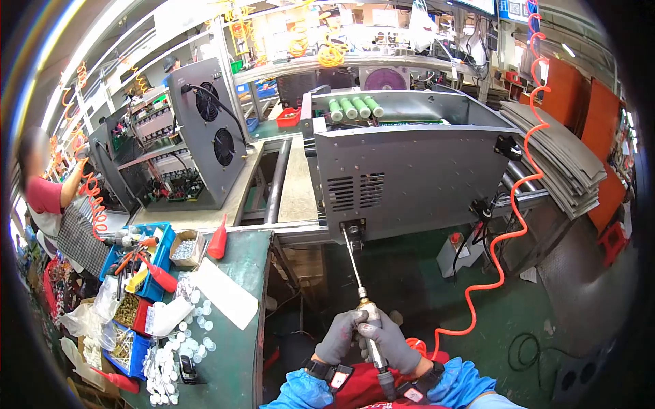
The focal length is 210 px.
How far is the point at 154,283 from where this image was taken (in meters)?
0.407

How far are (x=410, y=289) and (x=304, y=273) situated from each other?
737mm

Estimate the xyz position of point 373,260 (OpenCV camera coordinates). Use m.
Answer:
(0.282, 0.390, 1.287)

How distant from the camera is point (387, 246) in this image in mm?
1292

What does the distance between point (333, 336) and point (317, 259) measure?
0.696 meters

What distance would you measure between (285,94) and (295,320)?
139.0 cm

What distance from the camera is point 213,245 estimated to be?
1.732 ft

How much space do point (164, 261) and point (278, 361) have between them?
1.785 ft

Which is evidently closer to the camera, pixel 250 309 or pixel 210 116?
pixel 250 309

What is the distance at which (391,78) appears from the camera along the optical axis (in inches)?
42.54

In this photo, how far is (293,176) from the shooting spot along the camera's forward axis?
822 mm

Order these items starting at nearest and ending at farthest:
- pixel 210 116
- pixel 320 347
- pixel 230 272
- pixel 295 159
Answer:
pixel 320 347 < pixel 230 272 < pixel 210 116 < pixel 295 159

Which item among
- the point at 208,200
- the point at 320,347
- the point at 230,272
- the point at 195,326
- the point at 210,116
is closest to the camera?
the point at 320,347

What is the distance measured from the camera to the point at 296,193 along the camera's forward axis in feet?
2.469

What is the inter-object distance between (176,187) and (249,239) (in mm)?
525

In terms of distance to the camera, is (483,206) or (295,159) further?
(295,159)

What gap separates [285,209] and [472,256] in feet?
4.182

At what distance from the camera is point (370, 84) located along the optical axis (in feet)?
3.613

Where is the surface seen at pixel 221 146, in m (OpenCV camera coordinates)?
(-0.403, -0.200, 0.689)

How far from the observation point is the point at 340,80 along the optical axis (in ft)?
5.447

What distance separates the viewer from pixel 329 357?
32.3 cm

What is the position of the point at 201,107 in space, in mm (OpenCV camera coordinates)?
(-426, -310, 551)

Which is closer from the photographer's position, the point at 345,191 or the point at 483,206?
the point at 345,191
